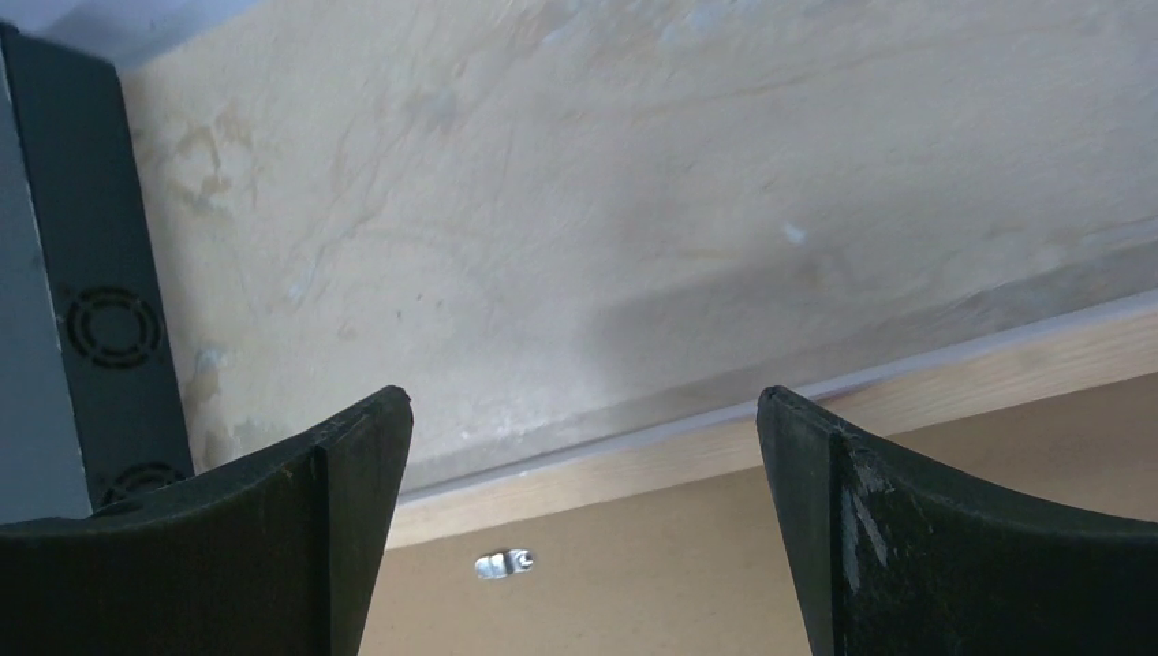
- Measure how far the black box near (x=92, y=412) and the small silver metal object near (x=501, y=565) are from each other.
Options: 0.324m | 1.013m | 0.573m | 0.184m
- 0.184m
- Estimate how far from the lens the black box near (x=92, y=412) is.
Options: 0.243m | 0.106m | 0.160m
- 0.243m
